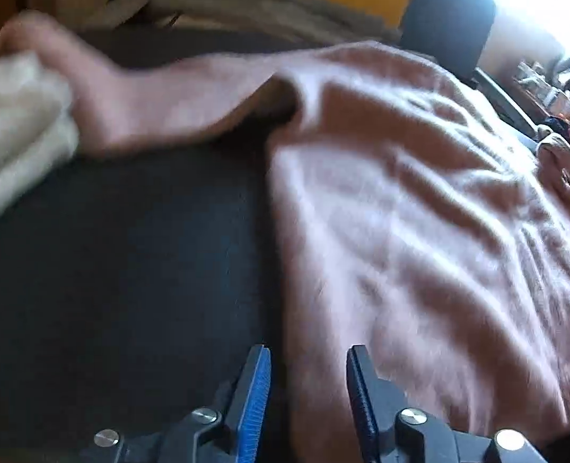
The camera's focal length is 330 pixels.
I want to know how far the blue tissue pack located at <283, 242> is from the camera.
I can't see the blue tissue pack here.
